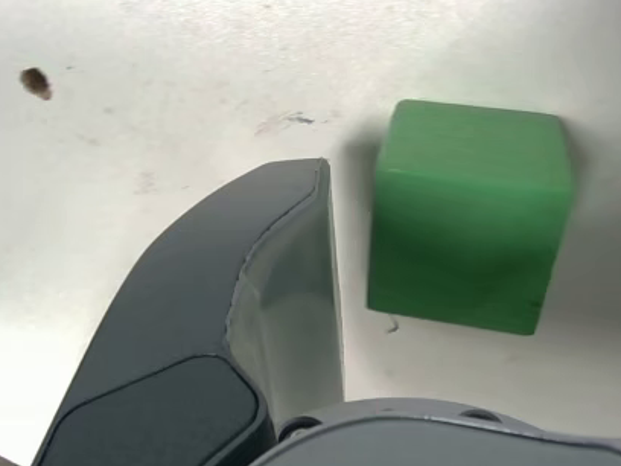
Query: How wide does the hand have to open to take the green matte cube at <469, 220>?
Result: Approx. 3.9 centimetres.
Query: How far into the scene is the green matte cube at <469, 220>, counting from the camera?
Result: Approx. 12.3 centimetres.
